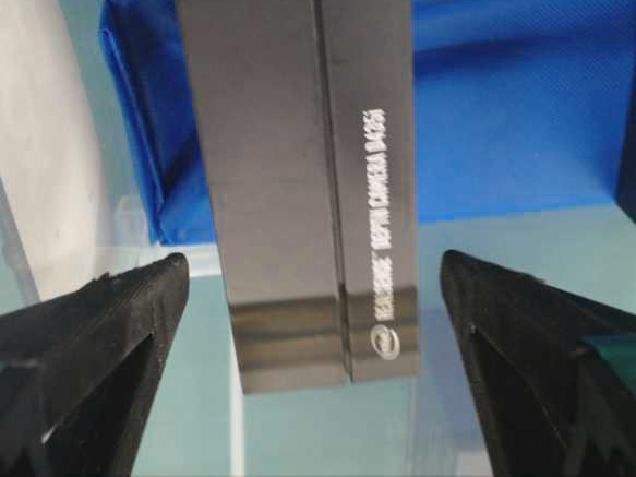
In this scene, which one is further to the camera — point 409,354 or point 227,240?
point 409,354

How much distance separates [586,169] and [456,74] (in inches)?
2.78

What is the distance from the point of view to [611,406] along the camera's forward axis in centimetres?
8.9

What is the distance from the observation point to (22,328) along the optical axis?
0.11m

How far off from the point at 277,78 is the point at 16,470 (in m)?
0.10

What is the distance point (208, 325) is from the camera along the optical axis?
0.32m

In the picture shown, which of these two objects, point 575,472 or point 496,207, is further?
point 496,207

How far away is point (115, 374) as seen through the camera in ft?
0.45

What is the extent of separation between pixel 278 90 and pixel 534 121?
0.466 feet

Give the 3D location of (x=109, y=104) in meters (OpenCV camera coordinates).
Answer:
(-0.067, -0.043, 0.224)

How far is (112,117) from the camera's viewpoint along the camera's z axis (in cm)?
22.6

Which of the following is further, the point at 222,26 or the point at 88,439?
the point at 222,26

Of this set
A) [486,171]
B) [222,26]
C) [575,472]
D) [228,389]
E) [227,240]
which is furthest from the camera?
[228,389]

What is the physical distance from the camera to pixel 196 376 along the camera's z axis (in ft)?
1.11

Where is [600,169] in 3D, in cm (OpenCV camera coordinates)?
(11.5, -2.8, 28.5)

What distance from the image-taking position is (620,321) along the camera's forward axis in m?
0.11

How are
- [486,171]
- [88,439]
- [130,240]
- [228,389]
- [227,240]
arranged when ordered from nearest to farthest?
[88,439], [227,240], [130,240], [486,171], [228,389]

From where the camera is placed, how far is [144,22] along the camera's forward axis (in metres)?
0.23

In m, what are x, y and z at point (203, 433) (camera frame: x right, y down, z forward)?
(-0.059, 0.101, 0.359)

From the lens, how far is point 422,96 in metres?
0.26

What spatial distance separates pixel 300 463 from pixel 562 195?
197mm

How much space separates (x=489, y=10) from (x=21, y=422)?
21.6 centimetres

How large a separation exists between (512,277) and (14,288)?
0.10 meters
